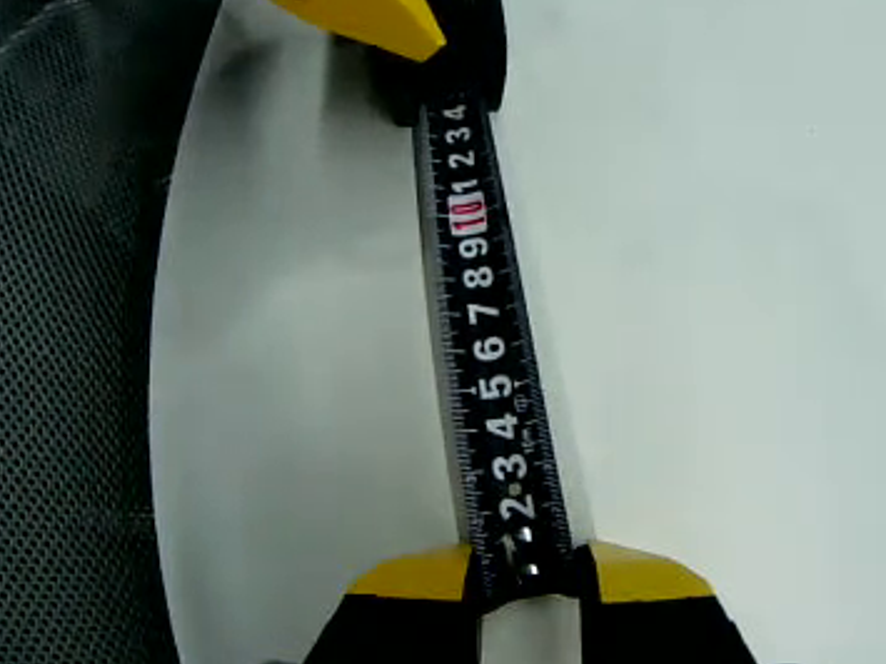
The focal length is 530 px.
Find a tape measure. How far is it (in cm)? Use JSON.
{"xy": [492, 408], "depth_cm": 12.5}
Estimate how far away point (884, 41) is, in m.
0.187
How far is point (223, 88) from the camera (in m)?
0.191
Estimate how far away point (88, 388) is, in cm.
14.1
